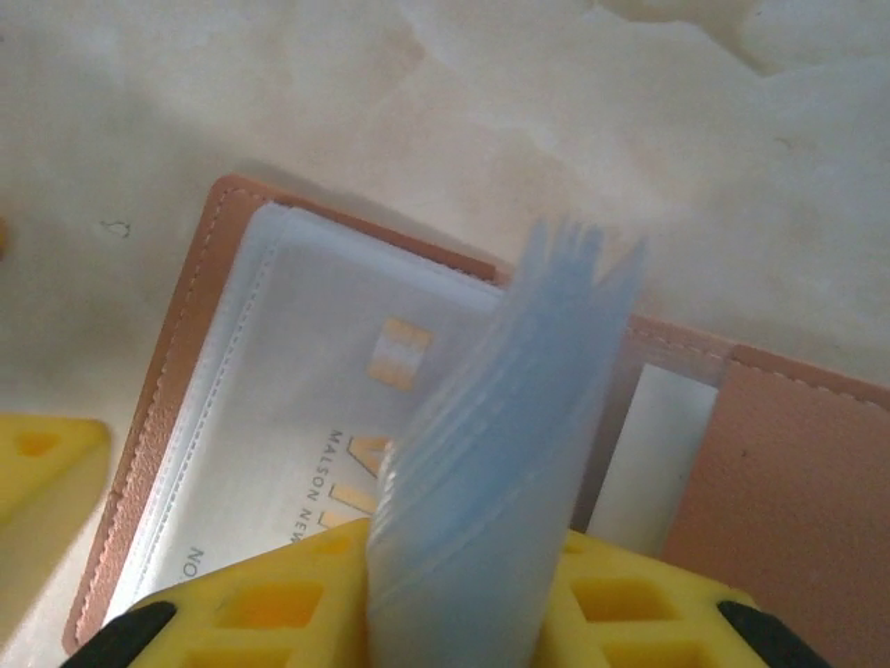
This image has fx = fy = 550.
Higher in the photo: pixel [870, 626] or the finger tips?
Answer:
The finger tips.
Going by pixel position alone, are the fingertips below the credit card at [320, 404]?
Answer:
Yes.
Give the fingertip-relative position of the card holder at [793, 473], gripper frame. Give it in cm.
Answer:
Right by 5.6 cm / up by 1.4 cm / forward by 0.2 cm.
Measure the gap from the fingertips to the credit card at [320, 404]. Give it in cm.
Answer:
About 3.3 cm.
